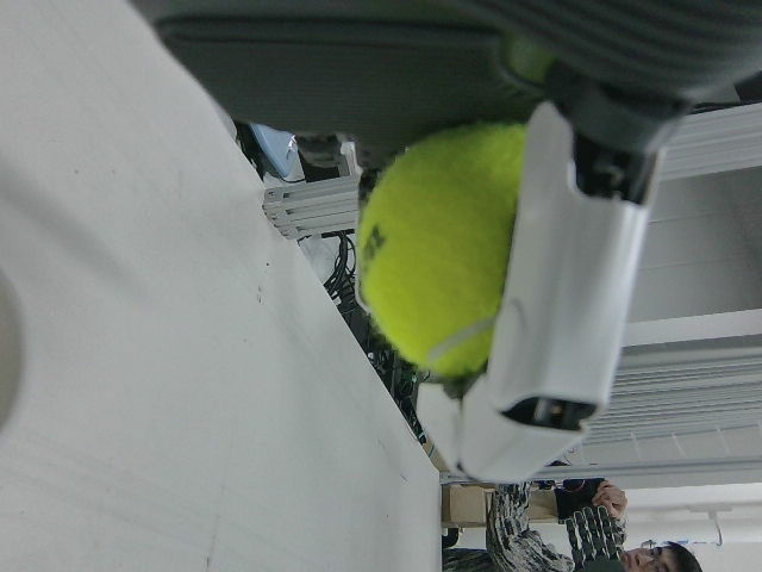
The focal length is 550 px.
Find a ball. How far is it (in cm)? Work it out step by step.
Position in the image: (437, 215)
Opposite edges: (414, 362), (451, 129)
Span in the image = sqrt((451 - 414)^2 + (362 - 129)^2) = 236 px
Actual span: about 4.9 cm
Depth = focal length * actual span / span in the image = 550 * 4.9 / 236 = 11.4 cm
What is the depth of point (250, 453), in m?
0.551
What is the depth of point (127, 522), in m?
0.377
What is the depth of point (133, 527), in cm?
38.1
